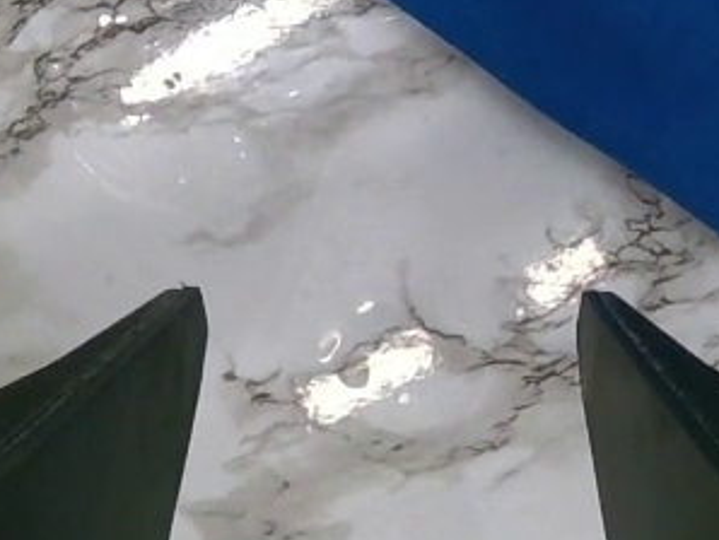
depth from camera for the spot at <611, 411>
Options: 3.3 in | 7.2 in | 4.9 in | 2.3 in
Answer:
4.9 in
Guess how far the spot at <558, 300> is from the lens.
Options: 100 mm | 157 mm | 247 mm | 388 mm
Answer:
247 mm
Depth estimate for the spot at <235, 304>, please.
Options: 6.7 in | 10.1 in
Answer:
10.1 in
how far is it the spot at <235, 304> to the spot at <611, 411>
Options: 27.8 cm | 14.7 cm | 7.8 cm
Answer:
14.7 cm
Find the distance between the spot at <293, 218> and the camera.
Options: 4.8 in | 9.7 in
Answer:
9.7 in
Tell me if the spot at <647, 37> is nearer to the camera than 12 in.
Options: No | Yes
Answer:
Yes
